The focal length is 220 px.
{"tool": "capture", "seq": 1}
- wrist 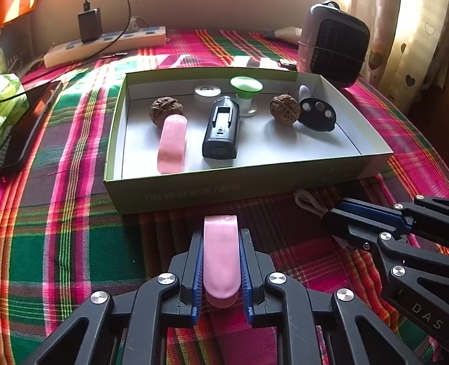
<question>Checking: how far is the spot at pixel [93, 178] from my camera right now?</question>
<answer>Approximately 151 mm</answer>
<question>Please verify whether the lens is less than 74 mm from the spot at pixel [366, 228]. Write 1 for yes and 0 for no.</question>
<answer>0</answer>
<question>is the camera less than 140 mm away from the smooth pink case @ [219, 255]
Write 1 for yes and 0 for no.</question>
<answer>1</answer>
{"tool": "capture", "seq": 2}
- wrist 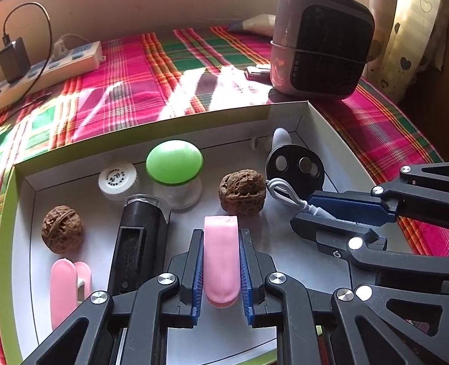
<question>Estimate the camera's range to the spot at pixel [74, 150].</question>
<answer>Approximately 124 mm</answer>
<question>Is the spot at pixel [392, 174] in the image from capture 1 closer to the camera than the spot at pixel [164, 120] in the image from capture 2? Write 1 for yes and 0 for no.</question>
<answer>0</answer>
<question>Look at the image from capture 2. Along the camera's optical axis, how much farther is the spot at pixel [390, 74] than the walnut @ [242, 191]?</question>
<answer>Approximately 456 mm</answer>
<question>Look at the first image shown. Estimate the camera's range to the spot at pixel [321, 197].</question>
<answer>Approximately 169 mm</answer>
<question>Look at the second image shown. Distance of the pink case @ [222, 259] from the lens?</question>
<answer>Approximately 99 mm</answer>
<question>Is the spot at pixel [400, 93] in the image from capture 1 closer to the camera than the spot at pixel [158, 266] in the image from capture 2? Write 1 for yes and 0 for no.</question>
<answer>0</answer>
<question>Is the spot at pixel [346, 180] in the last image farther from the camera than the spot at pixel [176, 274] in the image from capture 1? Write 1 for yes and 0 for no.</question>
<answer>1</answer>
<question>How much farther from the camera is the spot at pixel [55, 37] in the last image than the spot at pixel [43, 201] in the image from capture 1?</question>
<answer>146 mm</answer>
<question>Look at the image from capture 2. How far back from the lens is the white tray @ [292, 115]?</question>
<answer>Approximately 174 mm</answer>
